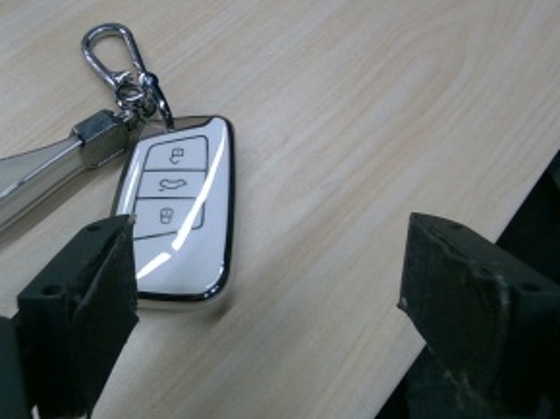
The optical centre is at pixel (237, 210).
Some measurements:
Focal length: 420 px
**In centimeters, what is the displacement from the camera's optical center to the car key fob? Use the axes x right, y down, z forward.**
(-1.9, -0.8, 13.4)

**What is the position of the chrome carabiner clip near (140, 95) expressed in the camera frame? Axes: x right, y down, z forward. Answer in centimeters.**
(-3.7, -4.4, 15.8)

